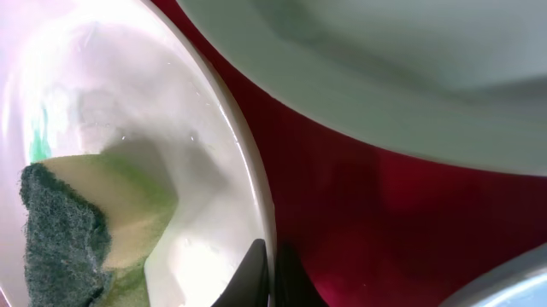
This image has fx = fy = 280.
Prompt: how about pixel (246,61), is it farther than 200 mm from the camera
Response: No.

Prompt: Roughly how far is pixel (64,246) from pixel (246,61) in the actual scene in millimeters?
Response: About 90 mm.

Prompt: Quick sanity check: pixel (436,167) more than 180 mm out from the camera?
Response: No.

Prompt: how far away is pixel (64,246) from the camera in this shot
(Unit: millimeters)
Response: About 97 mm.

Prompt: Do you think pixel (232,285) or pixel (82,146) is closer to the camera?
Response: Pixel (232,285).

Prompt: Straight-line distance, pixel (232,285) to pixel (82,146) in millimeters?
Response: About 110 mm.

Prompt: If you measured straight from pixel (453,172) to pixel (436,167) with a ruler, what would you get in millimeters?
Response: About 4 mm.

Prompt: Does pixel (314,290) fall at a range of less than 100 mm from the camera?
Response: Yes.

